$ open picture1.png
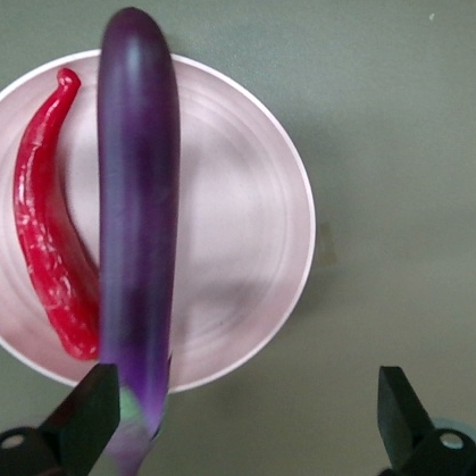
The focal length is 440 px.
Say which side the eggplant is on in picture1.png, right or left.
left
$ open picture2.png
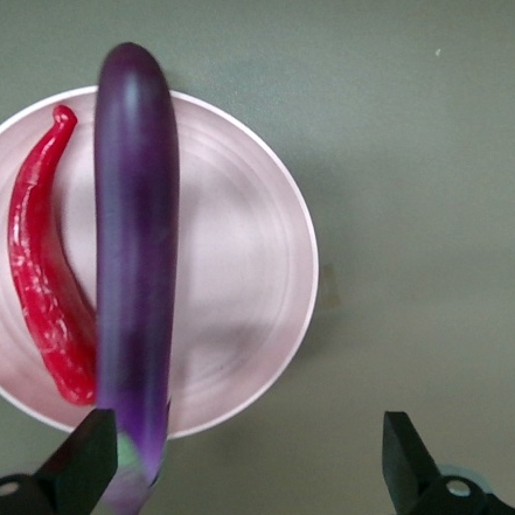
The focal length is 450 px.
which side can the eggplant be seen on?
left
